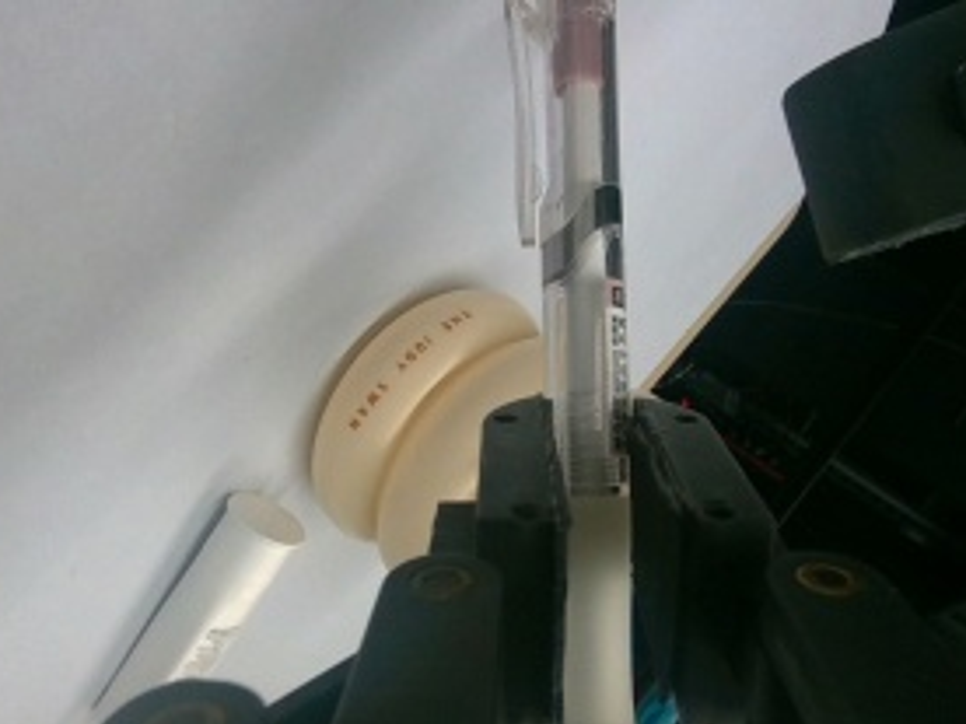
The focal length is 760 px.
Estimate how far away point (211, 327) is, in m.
0.193
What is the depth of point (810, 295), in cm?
148.7
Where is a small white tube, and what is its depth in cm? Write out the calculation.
Position in the image: (197, 620)
Opposite edges: (171, 595), (232, 634)
Span in pixels = √((232 − 171)² + (634 − 595)²) = 72 px
True span ≈ 2.3 cm
Distance from the camera = focal length × true span ÷ span in pixels = 760 × 2.3 ÷ 72 = 24.3 cm
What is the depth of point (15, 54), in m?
0.125
